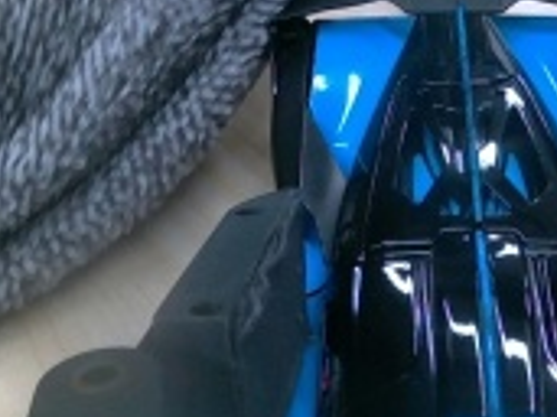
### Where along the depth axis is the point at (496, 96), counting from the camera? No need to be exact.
95 mm

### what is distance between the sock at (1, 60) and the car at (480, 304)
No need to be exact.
83 mm

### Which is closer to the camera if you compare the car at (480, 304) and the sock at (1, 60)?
the car

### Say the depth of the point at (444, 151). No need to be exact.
92 mm

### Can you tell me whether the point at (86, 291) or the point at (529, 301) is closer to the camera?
the point at (529, 301)

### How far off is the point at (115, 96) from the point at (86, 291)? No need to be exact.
40 mm

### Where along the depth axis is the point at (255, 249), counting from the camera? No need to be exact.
80 mm

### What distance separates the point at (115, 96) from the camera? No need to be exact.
120 mm

